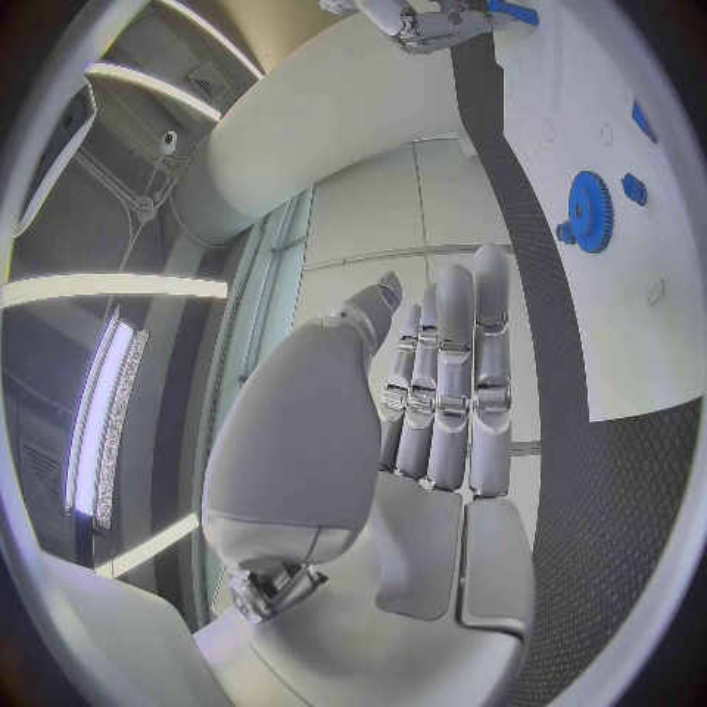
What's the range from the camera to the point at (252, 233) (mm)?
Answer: Estimated at 1813 mm.
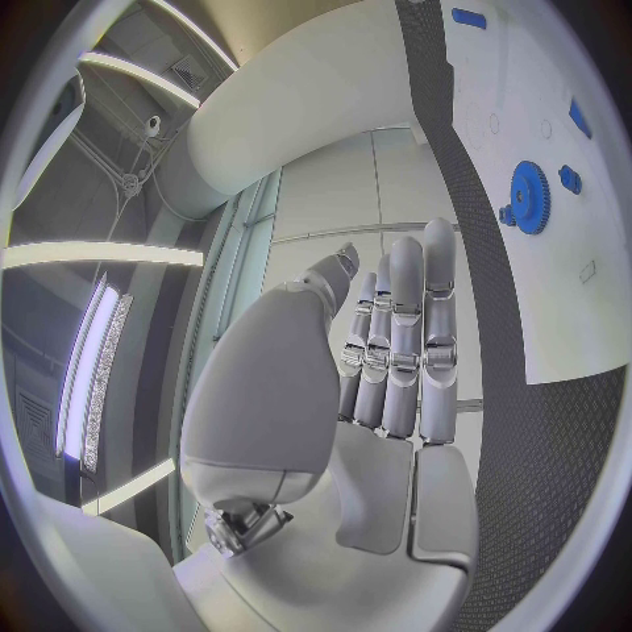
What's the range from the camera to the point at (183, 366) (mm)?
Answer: Estimated at 1319 mm.
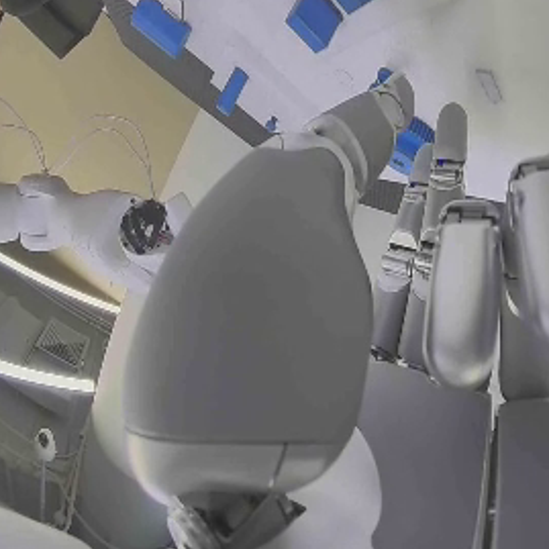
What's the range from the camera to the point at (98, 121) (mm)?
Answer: Estimated at 1305 mm.
